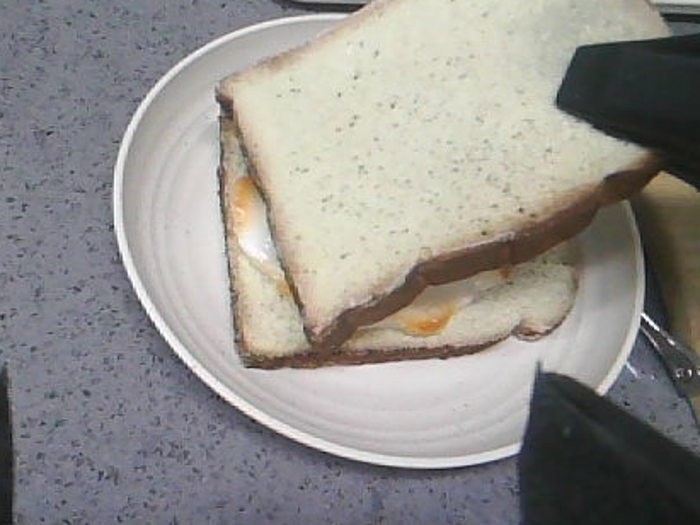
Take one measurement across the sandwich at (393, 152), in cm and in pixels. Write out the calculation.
Actual size ~ 13.7 cm
Edge pixels: (221, 164), (611, 137)
Apparent size = sqrt((611 - 221)**2 + (164 - 137)**2) = 391 px
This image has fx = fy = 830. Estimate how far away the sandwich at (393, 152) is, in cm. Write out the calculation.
Depth = focal length * actual size / apparent size = 830 * 13.7 / 391 = 29.1 cm
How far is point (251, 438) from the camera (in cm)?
28.1
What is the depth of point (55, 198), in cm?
32.1
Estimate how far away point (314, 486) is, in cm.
27.6
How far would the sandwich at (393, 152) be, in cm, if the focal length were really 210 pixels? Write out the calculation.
Depth = focal length * actual size / apparent size = 210 * 13.7 / 391 = 7.4 cm
